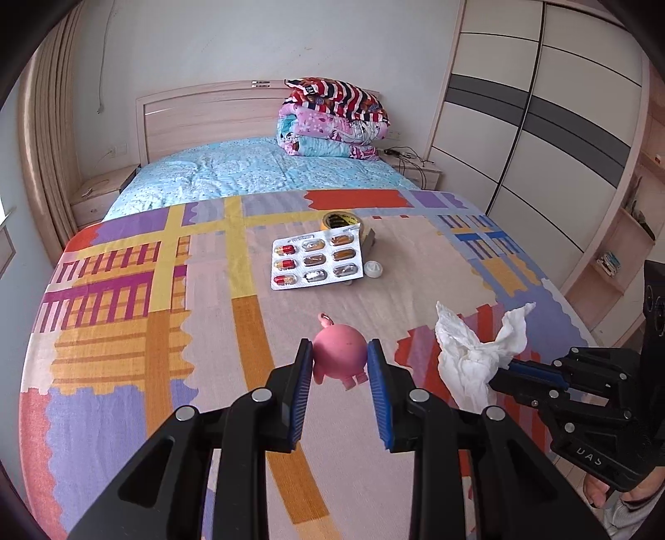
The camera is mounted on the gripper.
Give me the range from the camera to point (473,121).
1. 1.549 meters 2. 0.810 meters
1. 1.549 meters
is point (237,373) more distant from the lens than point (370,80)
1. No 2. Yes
1. No
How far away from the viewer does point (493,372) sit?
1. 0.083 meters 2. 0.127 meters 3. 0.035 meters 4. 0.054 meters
2. 0.127 meters
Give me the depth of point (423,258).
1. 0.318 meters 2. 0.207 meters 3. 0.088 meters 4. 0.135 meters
1. 0.318 meters
